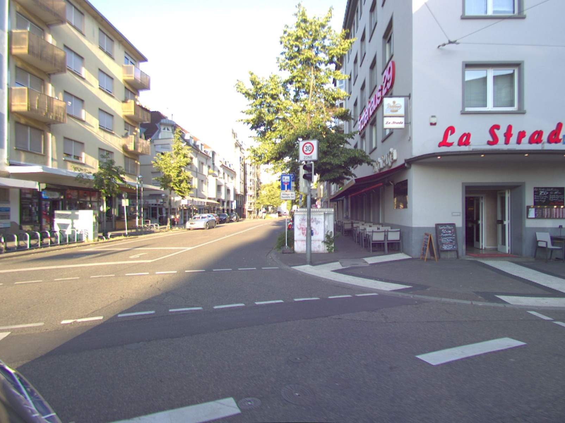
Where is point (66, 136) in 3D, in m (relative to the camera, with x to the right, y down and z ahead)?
(-14.55, -4.95, 24.59)

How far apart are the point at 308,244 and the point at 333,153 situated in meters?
4.47

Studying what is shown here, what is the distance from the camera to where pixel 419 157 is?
11.4 metres

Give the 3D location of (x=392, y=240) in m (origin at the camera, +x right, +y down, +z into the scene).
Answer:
(3.97, 1.02, 12.53)

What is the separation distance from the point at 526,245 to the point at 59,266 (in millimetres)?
14715

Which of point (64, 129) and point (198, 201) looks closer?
point (64, 129)

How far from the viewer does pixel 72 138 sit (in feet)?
82.6

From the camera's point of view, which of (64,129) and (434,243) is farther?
(64,129)

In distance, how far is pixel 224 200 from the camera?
71.1 m

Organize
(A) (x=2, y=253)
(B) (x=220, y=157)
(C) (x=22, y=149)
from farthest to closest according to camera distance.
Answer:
(B) (x=220, y=157)
(C) (x=22, y=149)
(A) (x=2, y=253)

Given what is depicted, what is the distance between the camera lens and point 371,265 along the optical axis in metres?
10.3

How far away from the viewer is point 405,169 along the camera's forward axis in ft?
40.2

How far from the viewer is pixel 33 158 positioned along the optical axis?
2161 cm

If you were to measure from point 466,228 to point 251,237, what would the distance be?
13546mm

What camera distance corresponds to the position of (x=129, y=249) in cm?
1591

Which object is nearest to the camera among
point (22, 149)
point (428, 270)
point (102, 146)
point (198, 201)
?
point (428, 270)

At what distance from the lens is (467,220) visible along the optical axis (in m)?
11.3

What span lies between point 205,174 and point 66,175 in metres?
36.1

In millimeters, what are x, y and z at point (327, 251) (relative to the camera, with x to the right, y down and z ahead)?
(1700, 1473, 13141)

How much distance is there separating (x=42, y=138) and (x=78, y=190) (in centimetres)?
444

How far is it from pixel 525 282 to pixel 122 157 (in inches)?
1244

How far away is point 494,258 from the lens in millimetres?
11042
